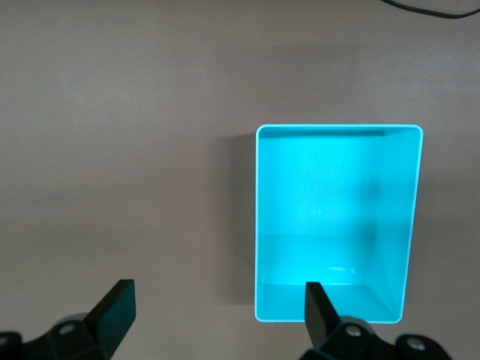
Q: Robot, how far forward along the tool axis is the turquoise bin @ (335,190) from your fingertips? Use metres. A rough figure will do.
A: 0.37 meters or so.
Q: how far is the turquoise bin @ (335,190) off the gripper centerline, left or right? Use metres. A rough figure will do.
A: Something like 0.19 meters to the right.
